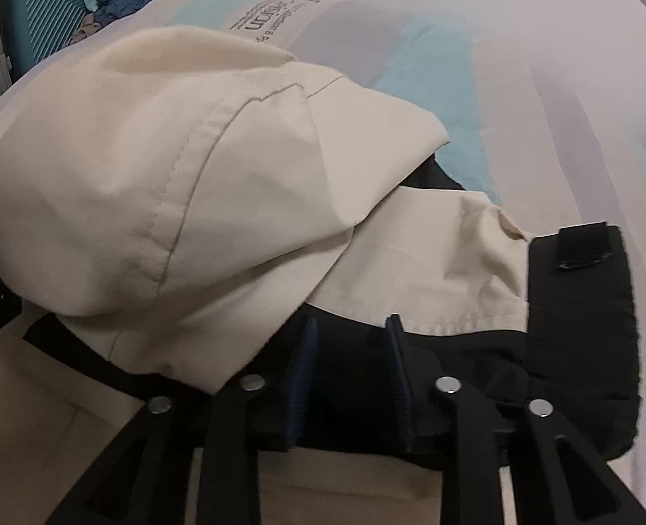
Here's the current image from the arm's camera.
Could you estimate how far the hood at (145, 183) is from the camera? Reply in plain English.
The hood at (145, 183) sits 6.8 centimetres from the camera.

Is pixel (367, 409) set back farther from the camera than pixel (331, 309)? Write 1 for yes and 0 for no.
0

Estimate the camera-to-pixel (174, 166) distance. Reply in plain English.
Pixel (174, 166) sits 7.2 centimetres from the camera.

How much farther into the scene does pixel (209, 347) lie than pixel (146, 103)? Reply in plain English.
Relative to pixel (146, 103), pixel (209, 347) is further back by 2.2 centimetres.

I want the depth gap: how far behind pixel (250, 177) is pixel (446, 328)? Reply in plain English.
From the viewpoint, pixel (446, 328) is farther than pixel (250, 177) by approximately 2.9 centimetres.

